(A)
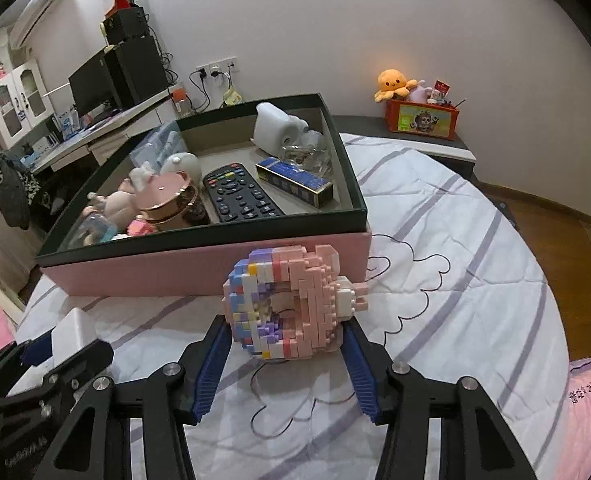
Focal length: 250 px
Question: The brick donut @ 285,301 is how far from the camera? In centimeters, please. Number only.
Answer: 10.7

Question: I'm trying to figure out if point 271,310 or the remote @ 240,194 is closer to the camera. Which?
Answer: point 271,310

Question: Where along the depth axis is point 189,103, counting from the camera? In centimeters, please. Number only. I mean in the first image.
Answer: 114.9

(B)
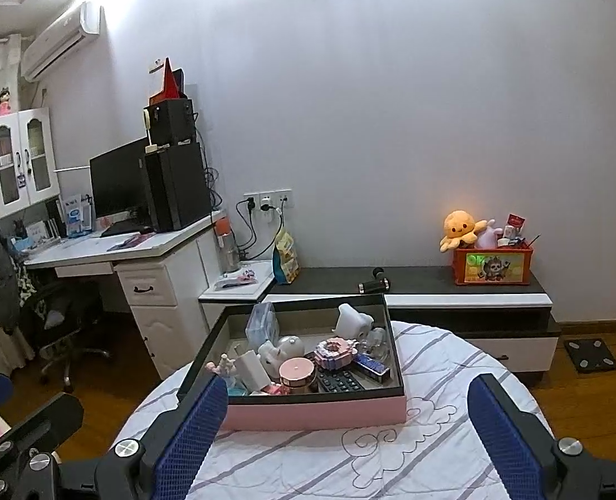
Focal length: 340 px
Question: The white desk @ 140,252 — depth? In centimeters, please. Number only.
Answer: 126.7

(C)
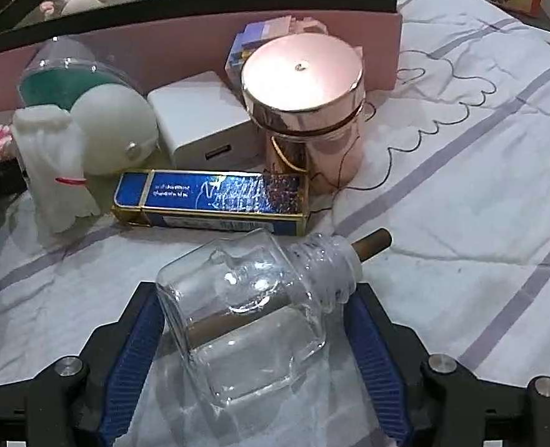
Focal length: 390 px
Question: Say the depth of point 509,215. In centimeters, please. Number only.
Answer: 14.1

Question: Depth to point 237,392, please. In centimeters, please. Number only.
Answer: 10.4

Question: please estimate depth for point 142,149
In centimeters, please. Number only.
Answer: 15.6

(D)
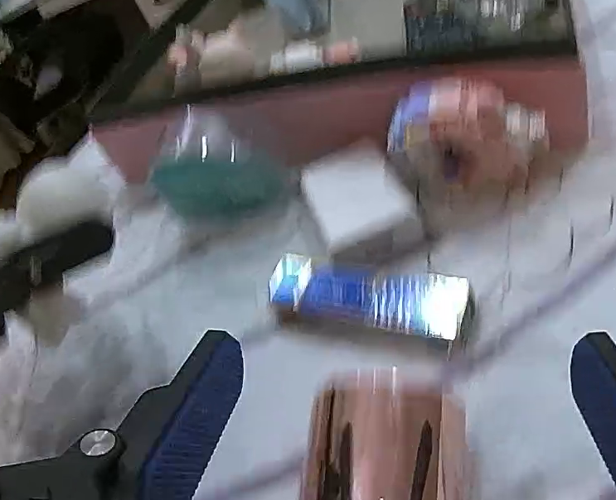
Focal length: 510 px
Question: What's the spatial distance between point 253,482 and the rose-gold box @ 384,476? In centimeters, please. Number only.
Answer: 6.8

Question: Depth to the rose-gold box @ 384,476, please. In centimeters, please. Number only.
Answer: 11.8

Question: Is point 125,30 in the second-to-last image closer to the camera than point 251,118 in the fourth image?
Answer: Yes

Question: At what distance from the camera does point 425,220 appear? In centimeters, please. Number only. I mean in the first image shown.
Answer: 17.6

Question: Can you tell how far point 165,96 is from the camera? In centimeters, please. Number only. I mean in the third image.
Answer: 17.3

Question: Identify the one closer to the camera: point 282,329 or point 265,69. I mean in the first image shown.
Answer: point 282,329

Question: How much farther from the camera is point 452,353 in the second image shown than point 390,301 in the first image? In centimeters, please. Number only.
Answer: 31.7

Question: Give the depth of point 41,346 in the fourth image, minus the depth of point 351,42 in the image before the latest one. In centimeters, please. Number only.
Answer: 8.6

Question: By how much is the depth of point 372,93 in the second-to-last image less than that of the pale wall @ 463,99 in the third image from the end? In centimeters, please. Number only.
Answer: 105.5

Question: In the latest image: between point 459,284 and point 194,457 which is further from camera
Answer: point 459,284

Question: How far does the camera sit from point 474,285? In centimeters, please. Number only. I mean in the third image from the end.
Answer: 126.4

